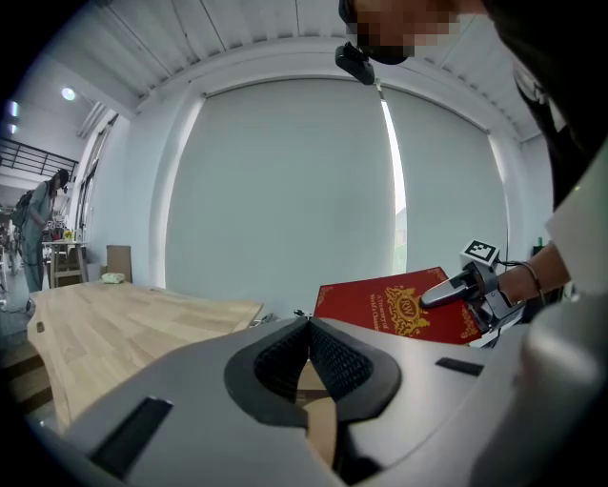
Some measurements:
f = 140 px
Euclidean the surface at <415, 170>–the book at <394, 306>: 114 cm
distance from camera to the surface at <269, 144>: 88 cm
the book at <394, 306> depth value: 20 cm
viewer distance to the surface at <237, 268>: 89 cm
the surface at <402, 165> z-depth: 85 cm
